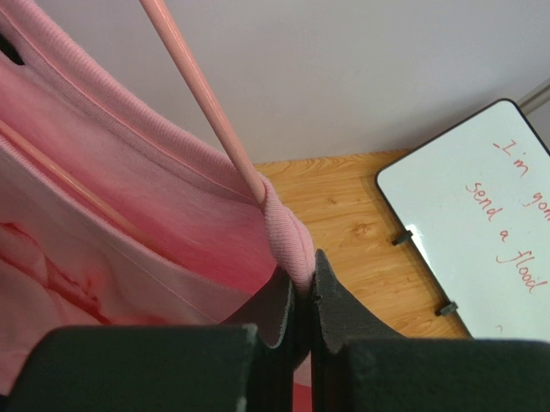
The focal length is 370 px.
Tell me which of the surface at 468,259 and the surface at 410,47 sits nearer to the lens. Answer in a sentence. Measured from the camera, the closer of the surface at 468,259 and the surface at 410,47 is the surface at 410,47.
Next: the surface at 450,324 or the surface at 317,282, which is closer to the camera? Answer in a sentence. Of the two, the surface at 450,324 and the surface at 317,282, the one nearest the camera is the surface at 317,282.
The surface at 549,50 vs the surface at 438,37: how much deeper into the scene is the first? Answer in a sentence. Taking the surface at 438,37 as the reference, the surface at 549,50 is farther away by 0.118 meters.
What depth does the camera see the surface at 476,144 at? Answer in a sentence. The camera is separated from the surface at 476,144 by 0.646 meters.
